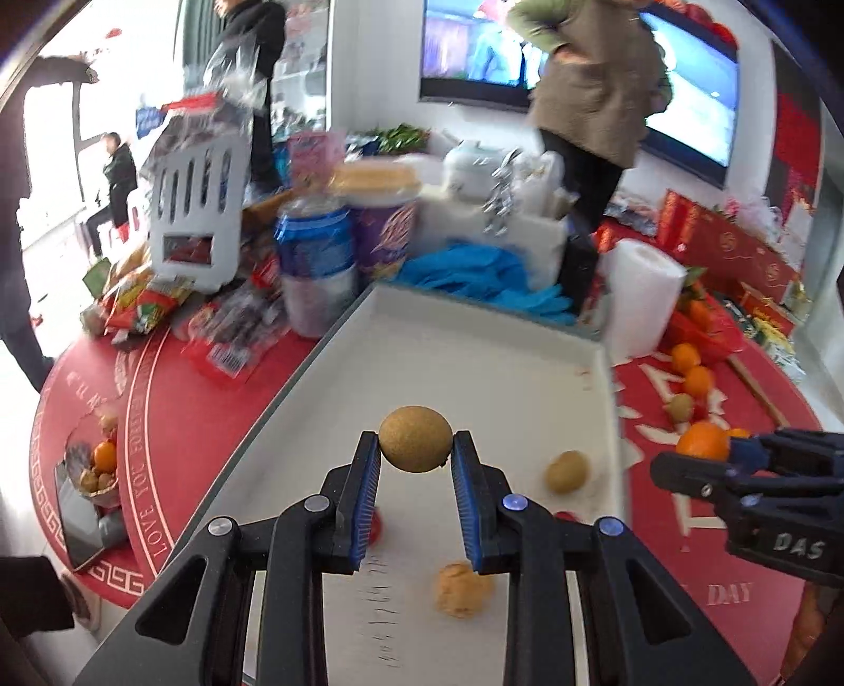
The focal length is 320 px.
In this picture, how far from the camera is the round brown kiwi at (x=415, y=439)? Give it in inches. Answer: 4.2
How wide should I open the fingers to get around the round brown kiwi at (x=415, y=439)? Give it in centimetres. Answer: 2.6
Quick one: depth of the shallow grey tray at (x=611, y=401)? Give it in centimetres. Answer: 19.2
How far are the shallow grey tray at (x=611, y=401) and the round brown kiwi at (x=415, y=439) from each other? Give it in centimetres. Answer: 15.9
